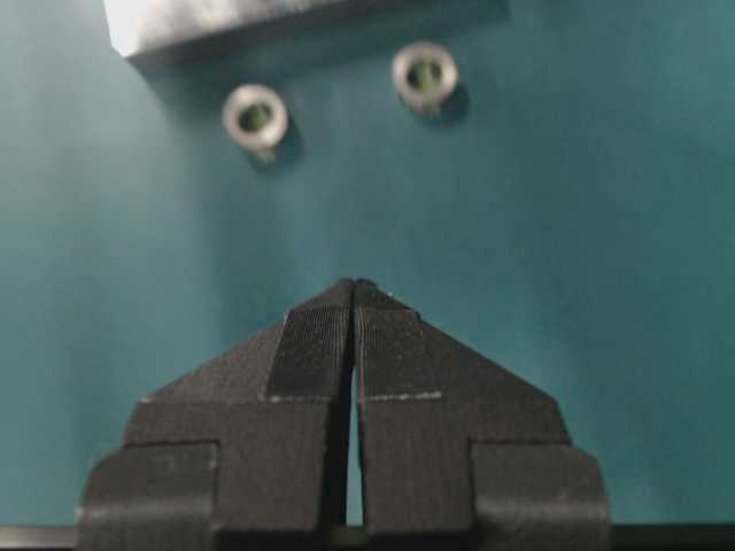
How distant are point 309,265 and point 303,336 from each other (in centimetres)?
18.6

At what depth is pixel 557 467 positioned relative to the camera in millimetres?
79

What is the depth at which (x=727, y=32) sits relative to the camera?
0.297 meters

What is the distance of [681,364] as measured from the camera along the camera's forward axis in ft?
0.918

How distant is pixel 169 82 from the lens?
0.317 meters

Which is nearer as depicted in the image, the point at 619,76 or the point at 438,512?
the point at 438,512

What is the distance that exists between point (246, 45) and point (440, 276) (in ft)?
0.422

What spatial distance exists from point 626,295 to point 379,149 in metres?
0.112

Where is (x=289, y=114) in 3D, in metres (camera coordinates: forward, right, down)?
(0.310, -0.030, -0.071)

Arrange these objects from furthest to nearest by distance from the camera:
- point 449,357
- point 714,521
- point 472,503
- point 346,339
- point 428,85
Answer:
point 428,85 → point 714,521 → point 346,339 → point 449,357 → point 472,503

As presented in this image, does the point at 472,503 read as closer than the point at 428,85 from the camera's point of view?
Yes

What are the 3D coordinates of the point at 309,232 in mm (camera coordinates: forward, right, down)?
(301, -22, -22)

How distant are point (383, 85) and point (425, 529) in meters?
0.253

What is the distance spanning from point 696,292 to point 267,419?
241 millimetres

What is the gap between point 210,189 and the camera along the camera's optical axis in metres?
0.308

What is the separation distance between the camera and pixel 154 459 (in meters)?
0.079

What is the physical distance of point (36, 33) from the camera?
1.078ft

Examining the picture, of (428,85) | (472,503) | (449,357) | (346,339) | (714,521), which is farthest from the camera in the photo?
(428,85)

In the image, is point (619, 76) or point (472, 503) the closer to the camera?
point (472, 503)

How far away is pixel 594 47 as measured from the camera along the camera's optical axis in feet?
0.988

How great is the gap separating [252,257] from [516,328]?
0.108 metres

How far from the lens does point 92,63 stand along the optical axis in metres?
0.323

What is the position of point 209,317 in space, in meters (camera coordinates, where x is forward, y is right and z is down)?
(0.300, -0.062, 0.012)
